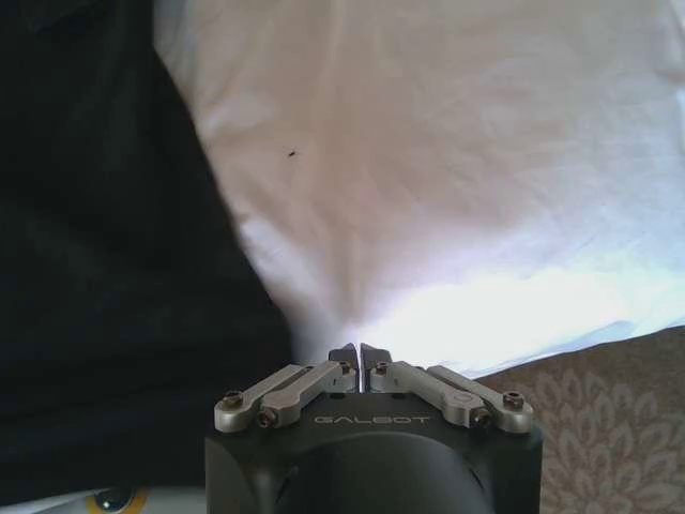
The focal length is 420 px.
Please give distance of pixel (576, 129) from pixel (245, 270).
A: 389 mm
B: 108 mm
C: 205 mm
C

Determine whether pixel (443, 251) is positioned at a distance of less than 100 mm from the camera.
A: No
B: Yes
A

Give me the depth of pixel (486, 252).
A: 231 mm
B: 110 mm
A

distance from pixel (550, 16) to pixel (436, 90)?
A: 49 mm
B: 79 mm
B

